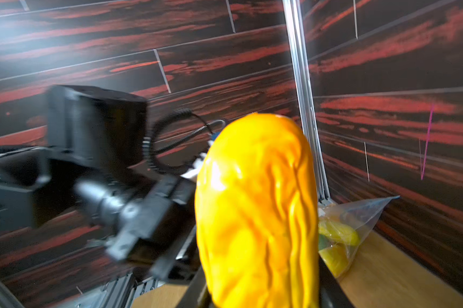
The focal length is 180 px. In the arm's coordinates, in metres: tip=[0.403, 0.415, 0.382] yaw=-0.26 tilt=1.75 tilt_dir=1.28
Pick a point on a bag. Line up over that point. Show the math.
Bag: pixel (347, 221)
Where the gripper would land: (258, 254)
Gap right in the picture ~ 0.159 m
Gap up in the picture ~ 0.267 m
Picture right, in the arm's axes = (cos(yaw), sin(yaw)) = (cos(-0.26), sin(-0.26)) = (0.966, -0.257)
Picture up, in the arm's axes = (-sin(yaw), cos(yaw)) = (0.257, 0.966)
Move = gap right * picture right + gap up * picture up = 0.159 * (0.966, -0.257) + 0.267 * (0.257, 0.966) = (0.222, 0.217) m
New position = tip + move = (0.403, 0.415) + (0.222, 0.217) = (0.625, 0.632) m
Distance to move = sqrt(0.222**2 + 0.217**2) = 0.310 m
Lined up before the move (within 0.02 m)? 0.310 >= 0.02, so no
